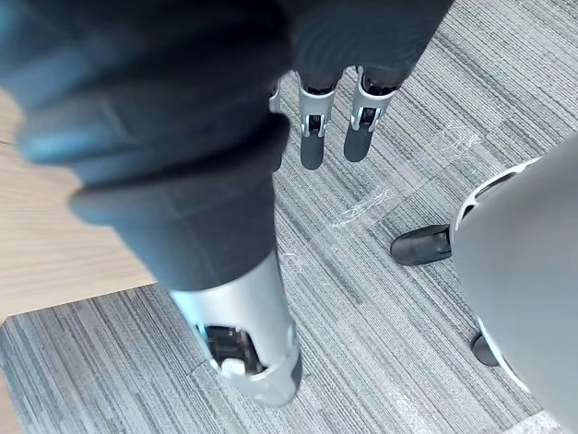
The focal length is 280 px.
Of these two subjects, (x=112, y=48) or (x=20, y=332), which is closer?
(x=112, y=48)

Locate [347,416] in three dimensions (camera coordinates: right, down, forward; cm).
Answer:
(12.8, 43.5, 59.2)

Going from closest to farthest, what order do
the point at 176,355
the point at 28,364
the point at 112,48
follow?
1. the point at 112,48
2. the point at 176,355
3. the point at 28,364

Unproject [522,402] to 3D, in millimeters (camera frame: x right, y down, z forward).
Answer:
(425, 338, 500)

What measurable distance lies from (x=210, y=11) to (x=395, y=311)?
0.629 metres

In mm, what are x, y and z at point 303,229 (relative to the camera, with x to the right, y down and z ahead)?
(34, 31, 649)

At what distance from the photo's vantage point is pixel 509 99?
0.552 meters

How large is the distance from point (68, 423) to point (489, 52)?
5.143 ft

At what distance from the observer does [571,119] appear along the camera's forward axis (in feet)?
1.697

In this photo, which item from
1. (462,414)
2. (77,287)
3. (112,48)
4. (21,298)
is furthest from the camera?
(462,414)

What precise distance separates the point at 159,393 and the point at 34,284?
1.954ft

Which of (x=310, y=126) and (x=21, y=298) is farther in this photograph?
(x=21, y=298)

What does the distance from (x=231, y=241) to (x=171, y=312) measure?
32.30 inches

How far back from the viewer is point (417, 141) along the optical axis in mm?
590

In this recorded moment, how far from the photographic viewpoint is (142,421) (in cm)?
77.0

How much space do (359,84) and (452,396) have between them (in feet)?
2.133

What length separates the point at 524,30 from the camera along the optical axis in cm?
55.5

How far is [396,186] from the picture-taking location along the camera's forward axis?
1.946ft

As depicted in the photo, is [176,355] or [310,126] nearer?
[310,126]

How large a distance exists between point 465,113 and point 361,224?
0.965 ft

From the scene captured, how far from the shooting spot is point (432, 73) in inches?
23.46

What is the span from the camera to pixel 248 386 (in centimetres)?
6.6

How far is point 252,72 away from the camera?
4.2 cm
